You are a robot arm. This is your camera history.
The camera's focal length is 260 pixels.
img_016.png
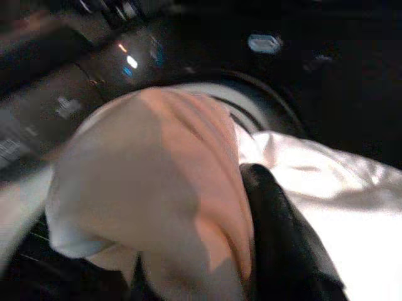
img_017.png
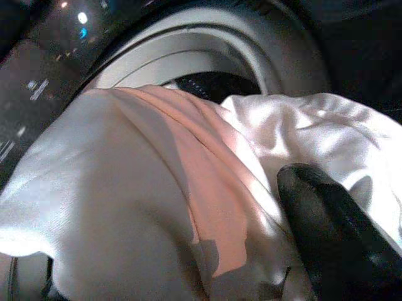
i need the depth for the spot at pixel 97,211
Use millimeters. It's about 72 millimetres away.
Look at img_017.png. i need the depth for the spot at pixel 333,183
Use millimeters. Estimated at 71 millimetres.
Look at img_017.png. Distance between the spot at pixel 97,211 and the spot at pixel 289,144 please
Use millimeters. Just about 81 millimetres.
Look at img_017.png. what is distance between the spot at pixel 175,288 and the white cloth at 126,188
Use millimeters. ~33 millimetres
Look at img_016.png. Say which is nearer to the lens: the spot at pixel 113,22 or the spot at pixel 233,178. The spot at pixel 233,178 is closer.
